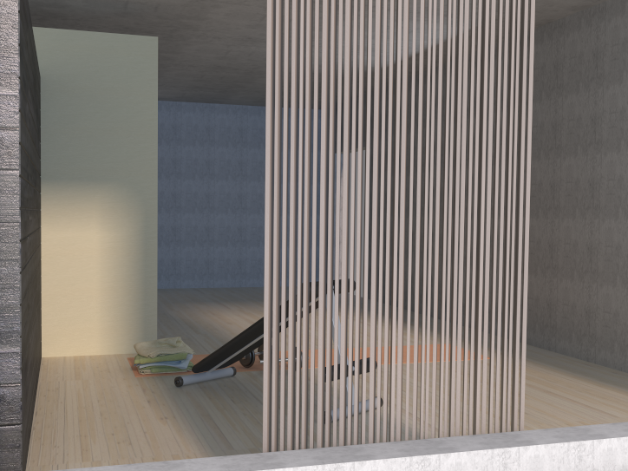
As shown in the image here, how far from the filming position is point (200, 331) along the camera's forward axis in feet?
23.9

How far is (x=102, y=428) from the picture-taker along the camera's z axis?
397 centimetres

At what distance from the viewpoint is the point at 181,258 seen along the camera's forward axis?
37.6 ft

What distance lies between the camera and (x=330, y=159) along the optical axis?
2.84 meters

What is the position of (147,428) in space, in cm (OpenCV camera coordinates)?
(-87, 101, 398)

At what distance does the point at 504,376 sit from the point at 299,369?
87 cm

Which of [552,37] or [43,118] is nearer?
[43,118]

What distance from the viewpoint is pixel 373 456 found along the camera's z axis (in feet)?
9.00

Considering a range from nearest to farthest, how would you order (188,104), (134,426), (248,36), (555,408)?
(134,426) < (555,408) < (248,36) < (188,104)

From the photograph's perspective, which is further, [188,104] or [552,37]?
[188,104]

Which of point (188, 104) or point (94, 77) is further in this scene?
point (188, 104)

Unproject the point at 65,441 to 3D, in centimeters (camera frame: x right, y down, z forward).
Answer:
(-122, 101, 374)

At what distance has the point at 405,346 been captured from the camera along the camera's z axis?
660 centimetres

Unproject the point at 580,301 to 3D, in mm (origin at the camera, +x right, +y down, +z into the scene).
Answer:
(2119, 525, 6122)

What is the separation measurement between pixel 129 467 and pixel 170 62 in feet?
21.2

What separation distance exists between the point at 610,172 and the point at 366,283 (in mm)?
3605

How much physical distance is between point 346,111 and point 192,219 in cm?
886

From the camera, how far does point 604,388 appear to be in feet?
16.7

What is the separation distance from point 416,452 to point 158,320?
5577 mm

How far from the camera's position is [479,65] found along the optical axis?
9.91 feet

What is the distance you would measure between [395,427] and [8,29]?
2.67 m

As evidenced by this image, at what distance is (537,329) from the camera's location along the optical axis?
667 centimetres

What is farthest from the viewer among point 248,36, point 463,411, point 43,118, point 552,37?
point 248,36
